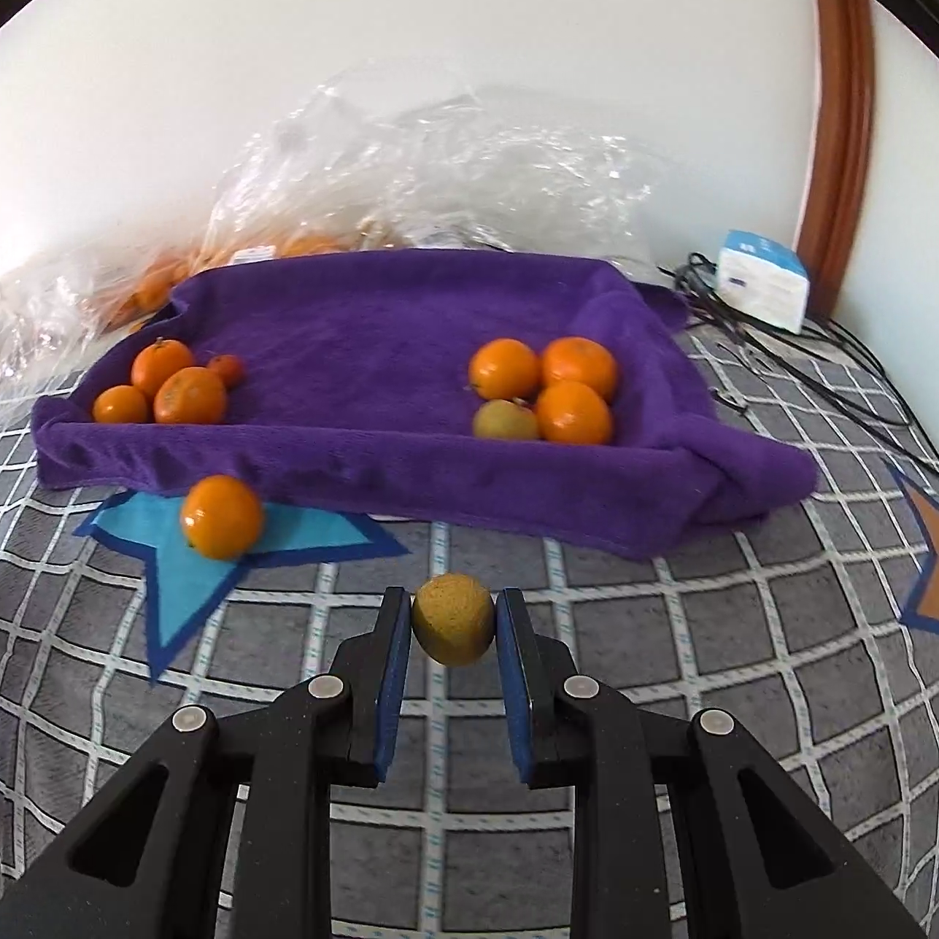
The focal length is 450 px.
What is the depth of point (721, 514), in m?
0.153
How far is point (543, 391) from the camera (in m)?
0.195
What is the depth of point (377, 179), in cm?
34.9
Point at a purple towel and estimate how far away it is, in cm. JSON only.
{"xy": [387, 334], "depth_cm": 27.0}
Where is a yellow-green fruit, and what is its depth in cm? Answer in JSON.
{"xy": [452, 619], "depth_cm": 10.8}
